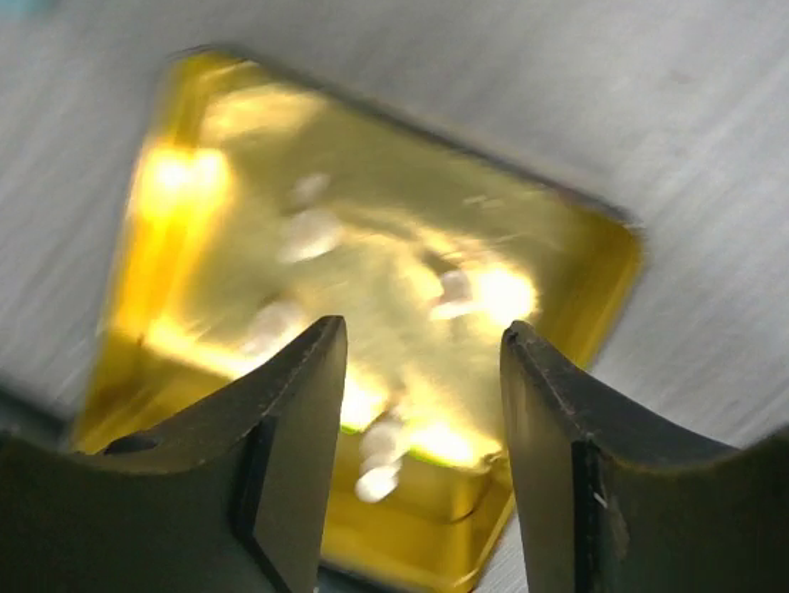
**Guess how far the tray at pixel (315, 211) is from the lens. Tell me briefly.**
Maybe 261 millimeters.

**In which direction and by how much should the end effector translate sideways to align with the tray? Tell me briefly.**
About 46 millimeters left.

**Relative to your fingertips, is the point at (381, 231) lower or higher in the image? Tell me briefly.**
In the image, the point at (381, 231) appears higher than the fingertips.

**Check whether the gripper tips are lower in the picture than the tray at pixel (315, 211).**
Yes.

